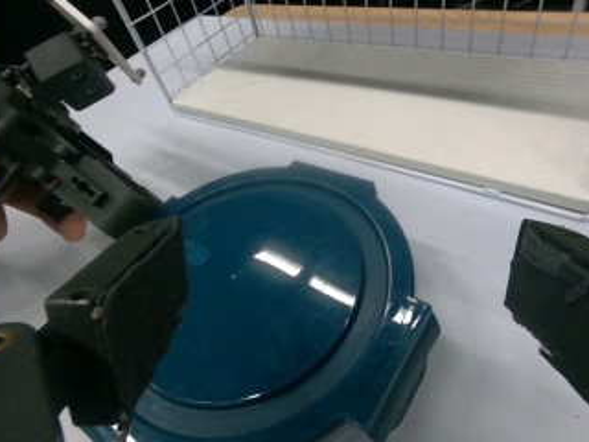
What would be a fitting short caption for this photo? Robot gripper above a blue lidded container
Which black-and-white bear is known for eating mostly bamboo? The giant panda
what is distance between the point at [278, 70] and the lid near [286, 295]
Report lengths in cm. Approximately 32.4 centimeters.
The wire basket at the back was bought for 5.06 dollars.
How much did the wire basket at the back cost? The wire basket cost 5.06 dollars.
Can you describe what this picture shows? Open dark gripper jaws hover over a round blue lidded container on a white surface, with a white wire basket behind it and another dark mechanical device at the left.
does the point at [267, 293] sit closer to the lens than the point at [304, 385] does
Write 1 for yes and 0 for no. 0
Find the depth of the lid near [286, 295]. Report lengths in cm. That's 16.3 centimeters.
Assess if the point at [278, 70] is at a larger distance from the camera than the basket near [470, 56]. Write 1 for yes and 0 for no. 1
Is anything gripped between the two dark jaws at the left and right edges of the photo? No, the jaws are open and not gripping anything.
